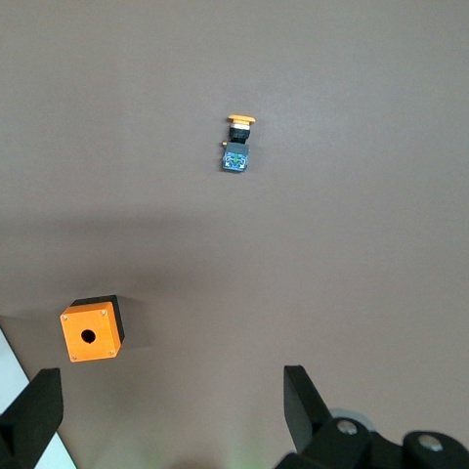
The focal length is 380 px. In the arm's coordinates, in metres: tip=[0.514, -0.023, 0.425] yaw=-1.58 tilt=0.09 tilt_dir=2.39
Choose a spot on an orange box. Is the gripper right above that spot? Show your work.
Orange box: pixel (92, 321)
Where the gripper would land: (203, 224)
Offset right in the picture ≈ -0.164 m
Offset up in the picture ≈ -0.134 m
Picture right, in the arm's axes = (cos(yaw), sin(yaw)) = (cos(-1.58), sin(-1.58)) = (-0.009, -1.000)
Picture up, in the arm's axes = (-sin(yaw), cos(yaw)) = (1.000, -0.009)
Move = offset right × picture right + offset up × picture up = -0.164 × (-0.009, -1.000) + (-0.134) × (1.000, -0.009) = (-0.133, 0.165) m
New position = tip + move = (0.514, -0.023) + (-0.133, 0.165) = (0.381, 0.142) m
Length of the move = √((-0.133)² + 0.165²) = 0.212 m
Lined up (within 0.02 m)? 0.212 ≥ 0.02, so no
